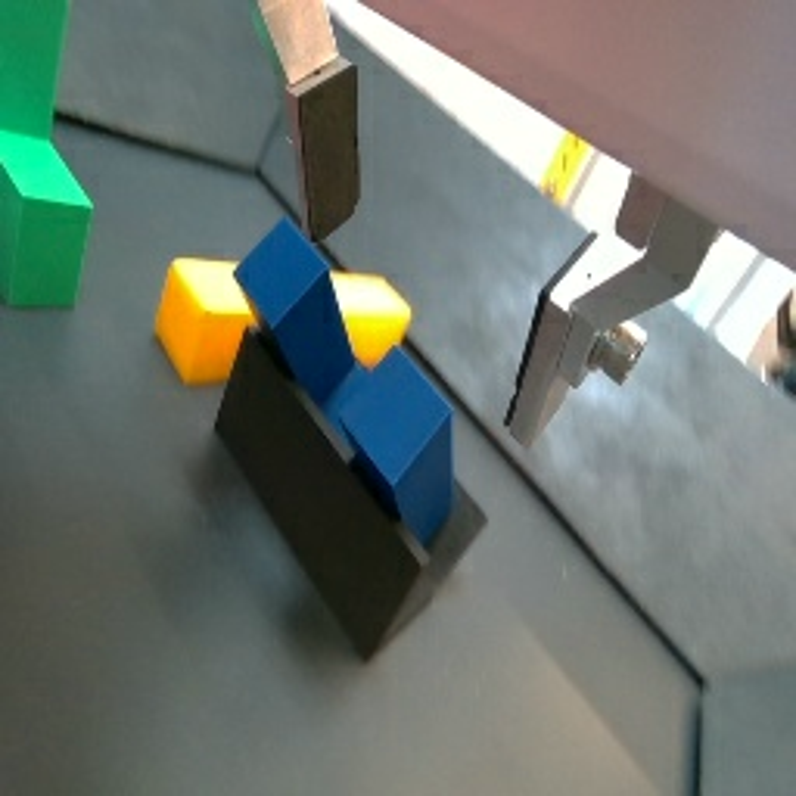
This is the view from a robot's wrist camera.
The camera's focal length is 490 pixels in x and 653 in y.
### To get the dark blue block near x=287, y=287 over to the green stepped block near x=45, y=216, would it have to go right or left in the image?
left

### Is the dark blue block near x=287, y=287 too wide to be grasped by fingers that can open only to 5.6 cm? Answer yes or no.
no

